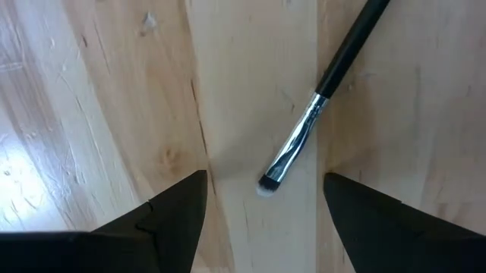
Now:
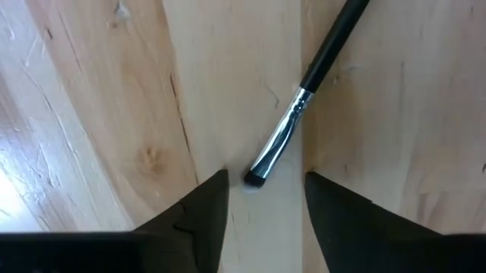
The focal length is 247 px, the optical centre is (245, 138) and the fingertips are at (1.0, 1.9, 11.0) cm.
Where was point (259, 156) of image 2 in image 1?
[274, 161]
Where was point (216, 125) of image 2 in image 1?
[234, 129]
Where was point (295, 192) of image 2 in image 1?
[310, 196]
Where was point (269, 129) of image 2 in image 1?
[284, 133]
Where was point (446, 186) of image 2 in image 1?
[466, 196]
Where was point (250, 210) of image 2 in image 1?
[265, 212]
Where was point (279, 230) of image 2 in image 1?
[292, 234]
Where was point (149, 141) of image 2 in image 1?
[169, 143]
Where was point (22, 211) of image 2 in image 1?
[49, 206]
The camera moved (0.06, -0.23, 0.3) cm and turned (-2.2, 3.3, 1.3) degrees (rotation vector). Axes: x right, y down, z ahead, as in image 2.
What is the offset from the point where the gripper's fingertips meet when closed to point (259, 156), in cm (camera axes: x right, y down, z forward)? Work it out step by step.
Match in image 1: (274, 161)
Lens distortion: small
Without the rotation = (274, 161) rotated by (2.2, -3.3, -1.3) degrees = (260, 151)
Shift in y = 151 − 156 = -5 px, too small to triangulate
Estimated depth ≈ 10.0 cm
Right of the camera = (x − centre x) × depth / focal length = (259 − 245) × 10.0 / 247 = 0.6 cm
Down from the camera = (y − centre y) × depth / focal length = (156 − 138) × 10.0 / 247 = 0.7 cm
From the fingertips = (right, down, depth) − fingertips = (0.6, 0.7, 10.0) − (1.0, 1.9, 11.0) = (-0.4, -1.2, -1.0) cm
Is that point where the fingertips would close? maybe
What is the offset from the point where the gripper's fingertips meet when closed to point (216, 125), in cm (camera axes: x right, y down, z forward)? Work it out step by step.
Match in image 1: (234, 129)
Lens distortion: small
Without the rotation = (234, 129) rotated by (2.2, -3.3, -1.3) degrees = (219, 120)
Shift in y = 120 − 125 = -5 px, too small to triangulate
Estimated depth ≈ 9.4 cm
Right of the camera = (x − centre x) × depth / focal length = (216 − 245) × 9.4 / 247 = -1.1 cm
Down from the camera = (y − centre y) × depth / focal length = (125 − 138) × 9.4 / 247 = -0.5 cm
From the fingertips = (right, down, depth) − fingertips = (-1.1, -0.5, 9.4) − (1.0, 1.9, 11.0) = (-2.1, -2.4, -1.6) cm
Is that point where the fingertips would close? no
